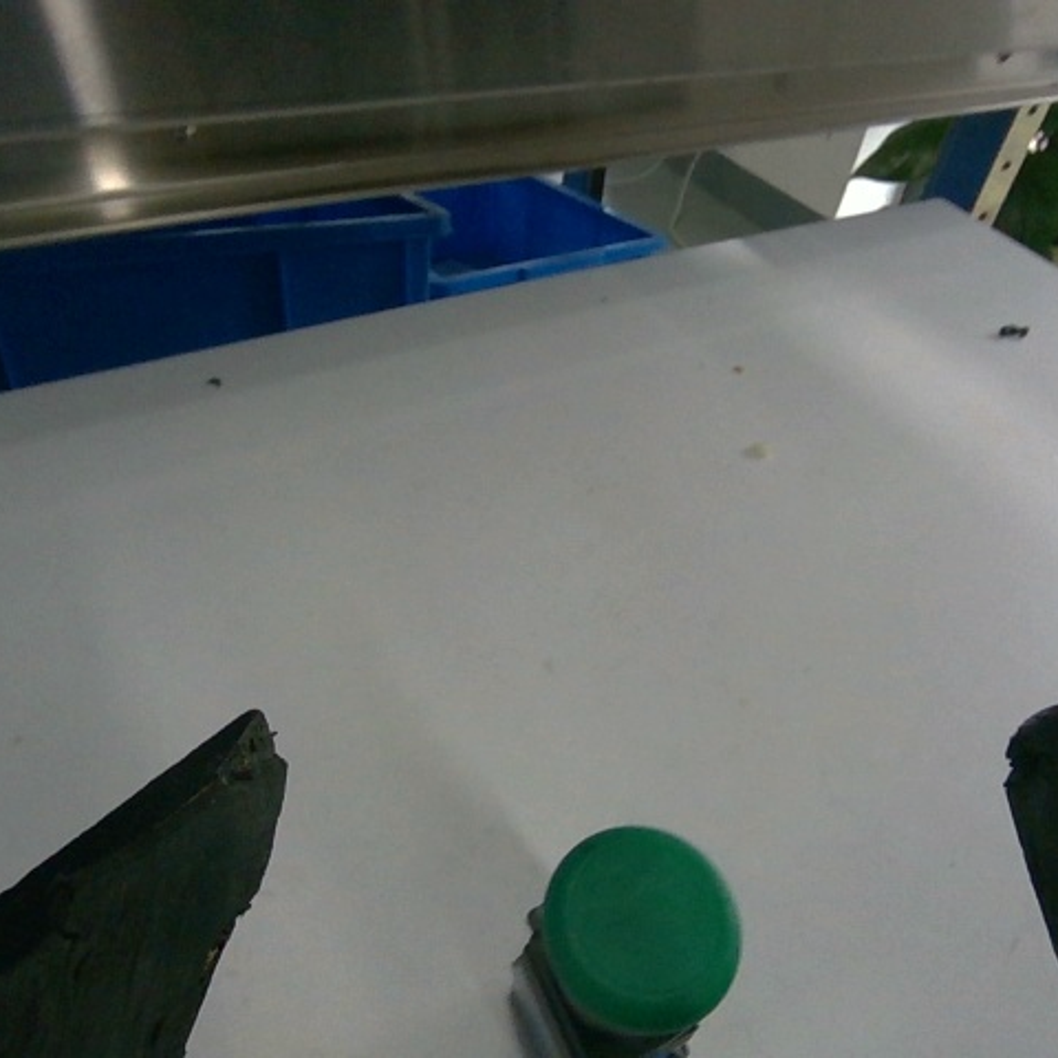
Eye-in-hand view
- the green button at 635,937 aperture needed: 36 mm
